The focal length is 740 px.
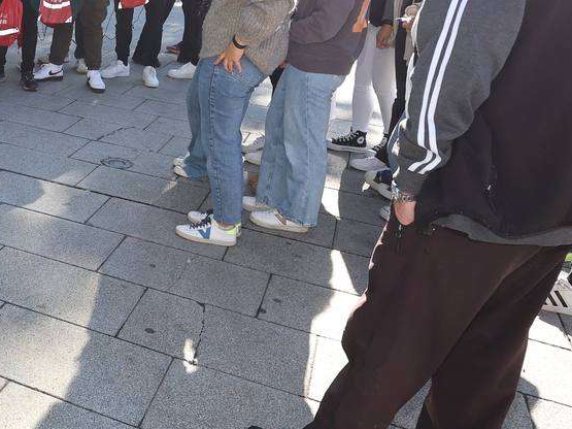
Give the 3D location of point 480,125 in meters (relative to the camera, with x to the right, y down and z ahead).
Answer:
(0.45, -0.22, 1.94)

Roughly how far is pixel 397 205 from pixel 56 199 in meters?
2.49

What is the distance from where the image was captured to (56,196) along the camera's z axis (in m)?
4.03

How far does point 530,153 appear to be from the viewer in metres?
1.90

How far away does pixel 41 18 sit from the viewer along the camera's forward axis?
5777 mm

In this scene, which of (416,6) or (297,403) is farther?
(416,6)

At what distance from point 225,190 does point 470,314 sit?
5.89 ft

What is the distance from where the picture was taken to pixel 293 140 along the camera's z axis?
12.8ft

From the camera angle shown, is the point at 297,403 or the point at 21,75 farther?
the point at 21,75

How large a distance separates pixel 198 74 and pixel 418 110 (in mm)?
1962

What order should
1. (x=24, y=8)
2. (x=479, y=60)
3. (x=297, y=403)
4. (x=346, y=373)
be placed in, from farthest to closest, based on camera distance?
(x=24, y=8), (x=297, y=403), (x=346, y=373), (x=479, y=60)

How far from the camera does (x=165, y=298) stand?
10.7 ft

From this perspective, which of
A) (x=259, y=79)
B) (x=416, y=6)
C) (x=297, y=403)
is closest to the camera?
(x=297, y=403)

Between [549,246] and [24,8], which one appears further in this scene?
[24,8]

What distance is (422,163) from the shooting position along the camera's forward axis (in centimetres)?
191

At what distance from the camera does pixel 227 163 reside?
11.8 feet

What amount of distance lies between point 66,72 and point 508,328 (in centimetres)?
536

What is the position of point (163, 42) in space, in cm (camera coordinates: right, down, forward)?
(-141, -198, 840)

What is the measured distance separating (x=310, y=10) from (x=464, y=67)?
1900 mm

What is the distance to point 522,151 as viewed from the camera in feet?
6.23

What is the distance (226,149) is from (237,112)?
0.61 ft

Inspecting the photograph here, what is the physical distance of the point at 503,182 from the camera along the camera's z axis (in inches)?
75.5

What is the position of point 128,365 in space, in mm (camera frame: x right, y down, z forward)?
(-582, 551, 2753)
